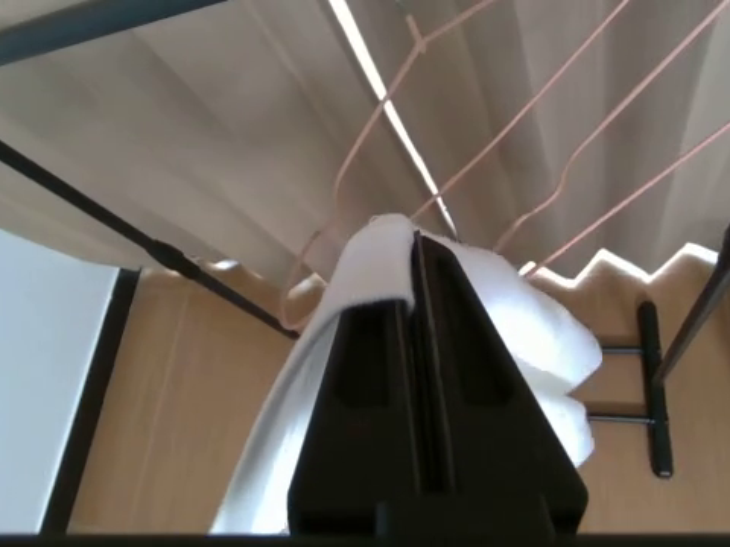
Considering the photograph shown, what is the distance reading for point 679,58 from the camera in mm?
601

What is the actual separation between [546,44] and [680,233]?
64.2 cm

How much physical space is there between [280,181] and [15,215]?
3.101ft

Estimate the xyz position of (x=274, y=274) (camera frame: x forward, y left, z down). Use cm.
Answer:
(153.5, 28.0, 0.4)

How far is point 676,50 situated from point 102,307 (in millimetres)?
1849

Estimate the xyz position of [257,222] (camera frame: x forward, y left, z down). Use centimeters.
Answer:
(115.8, 25.0, -11.8)

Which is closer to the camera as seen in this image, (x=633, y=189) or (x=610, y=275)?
(x=633, y=189)

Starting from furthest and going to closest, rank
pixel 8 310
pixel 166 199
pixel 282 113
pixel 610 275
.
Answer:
pixel 8 310, pixel 610 275, pixel 166 199, pixel 282 113

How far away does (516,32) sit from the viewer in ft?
1.934

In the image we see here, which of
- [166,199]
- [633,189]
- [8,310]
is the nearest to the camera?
[633,189]

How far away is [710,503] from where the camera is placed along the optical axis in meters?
1.020

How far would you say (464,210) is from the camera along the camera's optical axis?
1003mm

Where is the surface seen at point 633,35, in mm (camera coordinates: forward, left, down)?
(592, -326, -289)

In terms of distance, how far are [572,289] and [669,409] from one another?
0.362 metres

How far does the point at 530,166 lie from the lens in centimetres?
85.7

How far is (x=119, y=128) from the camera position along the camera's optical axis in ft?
2.773

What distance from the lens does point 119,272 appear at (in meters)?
1.881

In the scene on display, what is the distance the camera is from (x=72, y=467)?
5.393 ft

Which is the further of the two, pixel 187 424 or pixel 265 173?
pixel 187 424

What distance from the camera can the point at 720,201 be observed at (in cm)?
93.6

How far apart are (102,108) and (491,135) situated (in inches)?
24.89

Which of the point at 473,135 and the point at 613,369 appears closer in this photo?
the point at 473,135

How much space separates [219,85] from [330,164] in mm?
248
